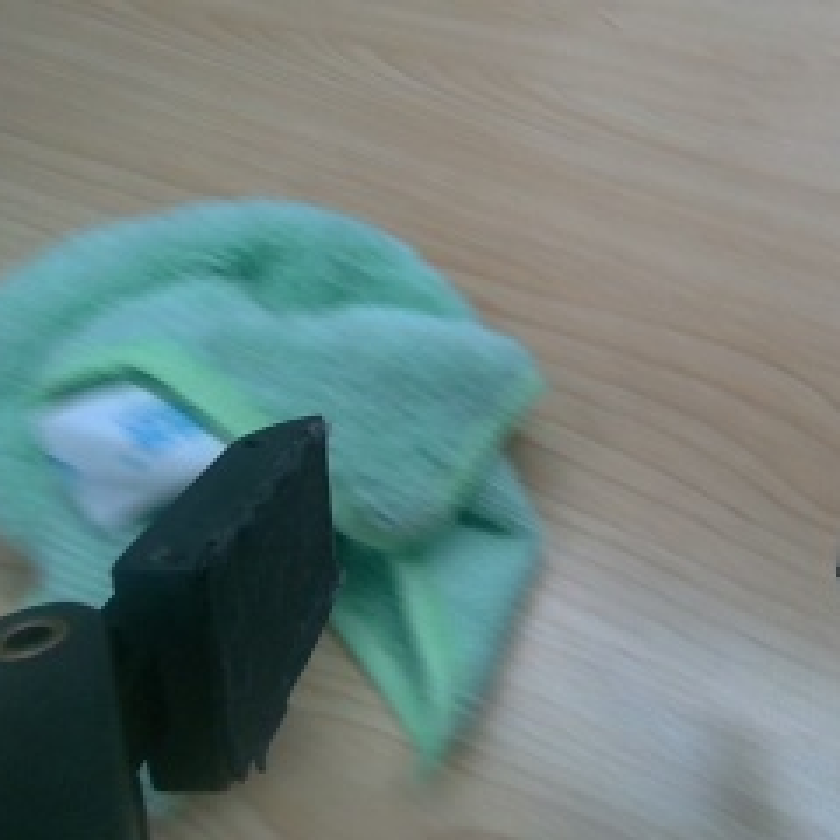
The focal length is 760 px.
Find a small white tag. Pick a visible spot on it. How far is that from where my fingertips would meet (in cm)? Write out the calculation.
Where the fingertips would meet: pixel (583, 463), depth: about 11.2 cm
Small white tag: pixel (131, 449), depth: about 15.6 cm
Ahead = object depth - fingertip depth = 15.6 - 11.2 = 4.4 cm
Right of the fingertips: about -8.9 cm
Down from the fingertips: about 0.0 cm
Straight-line distance = sqrt(ahead^2 + right^2 + down^2) = sqrt(4.4^2 + (-8.9)^2 + 0.0^2) = 9.9 cm
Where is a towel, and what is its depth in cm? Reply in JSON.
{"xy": [211, 320], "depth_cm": 17.8}
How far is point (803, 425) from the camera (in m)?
0.180
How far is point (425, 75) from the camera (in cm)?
29.3
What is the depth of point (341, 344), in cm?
16.2
